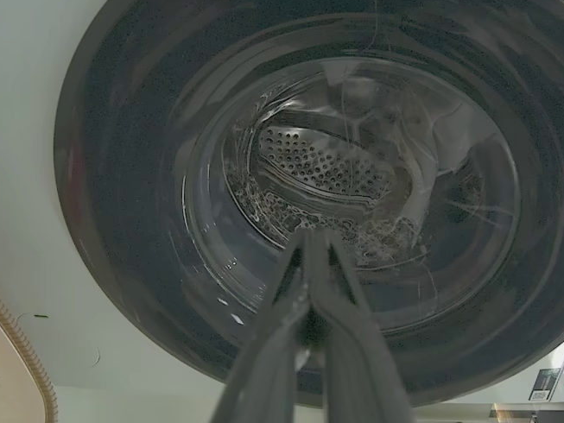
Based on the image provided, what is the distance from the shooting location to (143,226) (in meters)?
0.380

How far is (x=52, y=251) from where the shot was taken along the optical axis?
0.432 metres

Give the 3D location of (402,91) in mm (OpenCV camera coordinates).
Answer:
(93, -93, 324)

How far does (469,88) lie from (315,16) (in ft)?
0.395

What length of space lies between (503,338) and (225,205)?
0.968 ft

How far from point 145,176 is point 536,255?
0.336m

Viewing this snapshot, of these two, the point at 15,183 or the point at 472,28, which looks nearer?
the point at 472,28

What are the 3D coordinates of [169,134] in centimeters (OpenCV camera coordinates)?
(-8.8, -6.1, 34.3)

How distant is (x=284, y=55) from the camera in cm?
31.0

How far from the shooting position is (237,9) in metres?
0.285

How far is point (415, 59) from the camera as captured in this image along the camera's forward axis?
296mm

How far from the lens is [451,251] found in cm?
39.8

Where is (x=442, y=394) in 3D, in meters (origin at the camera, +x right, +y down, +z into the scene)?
(0.173, 0.197, 0.436)

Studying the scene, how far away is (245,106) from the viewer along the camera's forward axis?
1.124ft

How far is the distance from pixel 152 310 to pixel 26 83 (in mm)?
223

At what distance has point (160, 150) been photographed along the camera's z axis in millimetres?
349

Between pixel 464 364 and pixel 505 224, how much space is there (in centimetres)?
16.0

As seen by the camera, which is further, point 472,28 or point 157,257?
point 157,257

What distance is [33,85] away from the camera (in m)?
0.342

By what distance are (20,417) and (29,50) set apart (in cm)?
37.1
